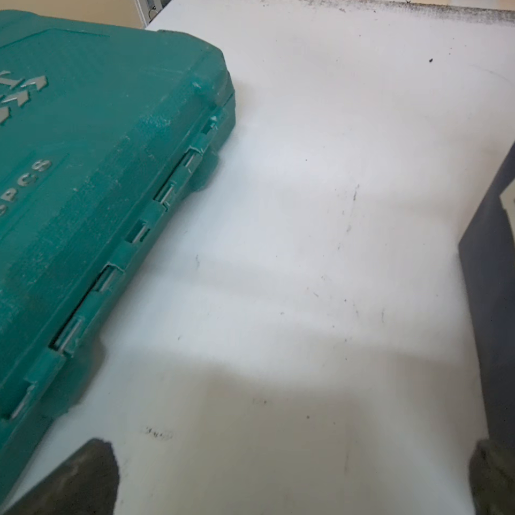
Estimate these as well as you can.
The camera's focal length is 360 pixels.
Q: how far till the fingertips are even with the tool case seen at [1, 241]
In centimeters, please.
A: 5.8 cm
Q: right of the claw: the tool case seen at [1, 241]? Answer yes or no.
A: No
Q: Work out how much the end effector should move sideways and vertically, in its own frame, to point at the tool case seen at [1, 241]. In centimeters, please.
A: Left by 10.7 cm, up by 3.3 cm
